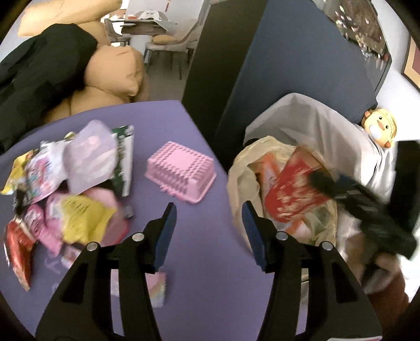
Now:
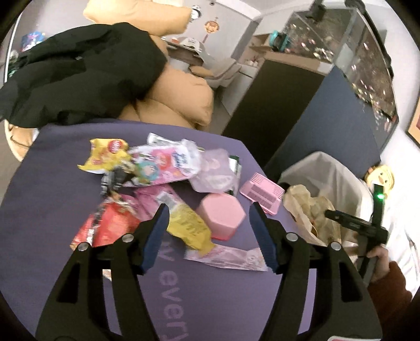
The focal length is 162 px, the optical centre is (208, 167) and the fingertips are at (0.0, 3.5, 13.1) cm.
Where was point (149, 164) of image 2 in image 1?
[34, 178]
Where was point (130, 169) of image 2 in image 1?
[23, 187]
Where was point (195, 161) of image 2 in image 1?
[57, 167]
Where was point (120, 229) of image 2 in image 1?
[15, 248]
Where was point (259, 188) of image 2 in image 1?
[162, 166]
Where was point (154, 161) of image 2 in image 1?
[36, 175]
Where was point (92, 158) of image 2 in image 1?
[8, 180]
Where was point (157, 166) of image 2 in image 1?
[37, 180]
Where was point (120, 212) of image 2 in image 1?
[15, 231]
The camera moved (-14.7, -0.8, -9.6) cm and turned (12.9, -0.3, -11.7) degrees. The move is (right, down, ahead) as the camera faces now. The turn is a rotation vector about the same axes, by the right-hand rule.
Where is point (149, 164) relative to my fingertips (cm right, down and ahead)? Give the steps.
In image 1: (34, 178)
Lens distortion: too large to triangulate
Depth by eye ~ 21.4 cm
Right of the camera ~ -8.1 cm
Down from the camera ~ -0.5 cm
From the fingertips = (right, down, depth) - fingertips = (-8.1, -0.5, 21.4) - (0.0, 3.5, 13.1) = (-8.1, -4.0, 8.3) cm
Between the fingers? no
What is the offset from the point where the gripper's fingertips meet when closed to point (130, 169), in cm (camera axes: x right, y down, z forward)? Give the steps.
In image 1: (23, 187)
Lens distortion: too large to triangulate
Depth by eye ~ 18.5 cm
Right of the camera ~ -9.7 cm
Down from the camera ~ 0.2 cm
From the fingertips = (right, down, depth) - fingertips = (-9.7, 0.2, 18.5) - (0.0, 3.5, 13.1) = (-9.7, -3.3, 5.4) cm
Between the fingers? no
